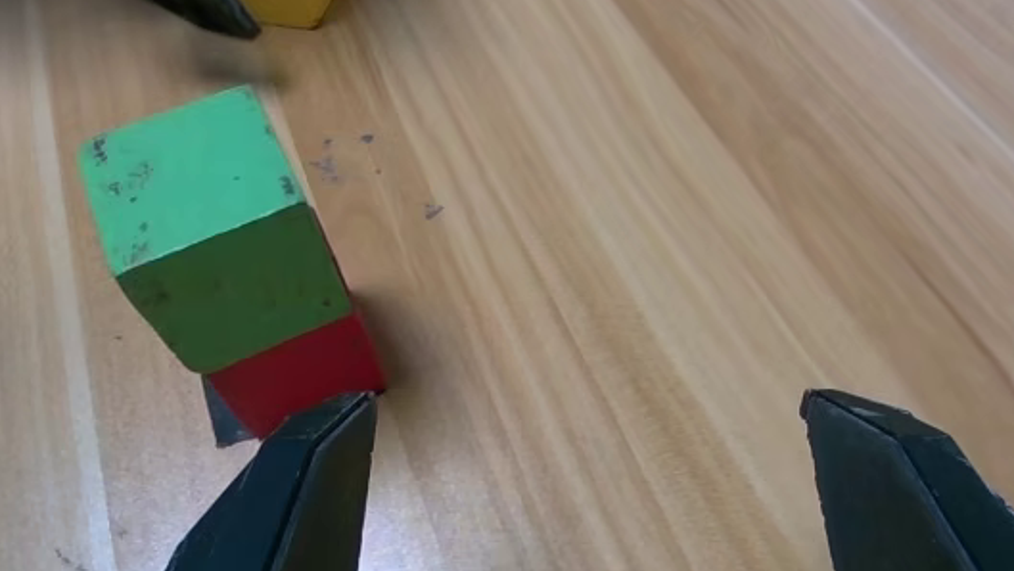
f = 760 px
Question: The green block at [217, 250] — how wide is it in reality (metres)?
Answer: 0.038 metres

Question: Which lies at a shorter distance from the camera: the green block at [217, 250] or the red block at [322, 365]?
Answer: the green block

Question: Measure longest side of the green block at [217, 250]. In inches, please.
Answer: 2.1 inches

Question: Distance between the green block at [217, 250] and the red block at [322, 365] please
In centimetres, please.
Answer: 5.1 centimetres

